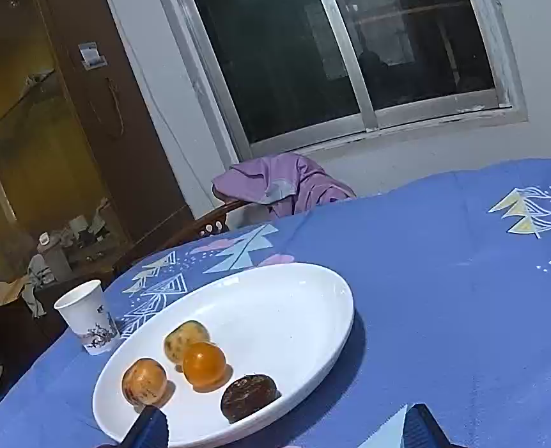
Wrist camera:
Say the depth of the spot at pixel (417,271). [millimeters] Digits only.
392
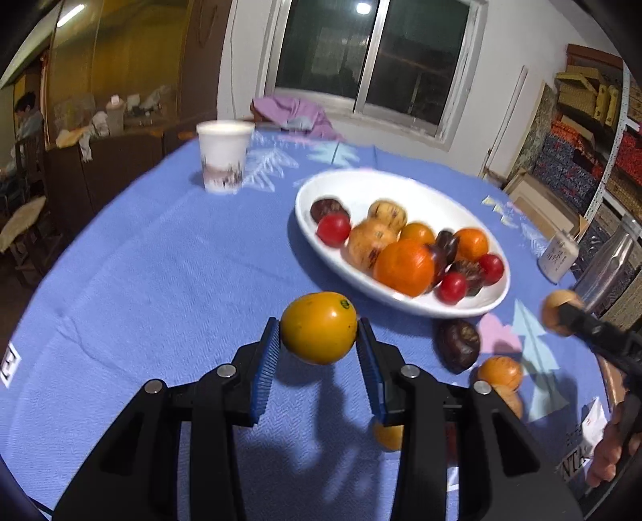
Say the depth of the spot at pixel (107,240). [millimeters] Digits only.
185
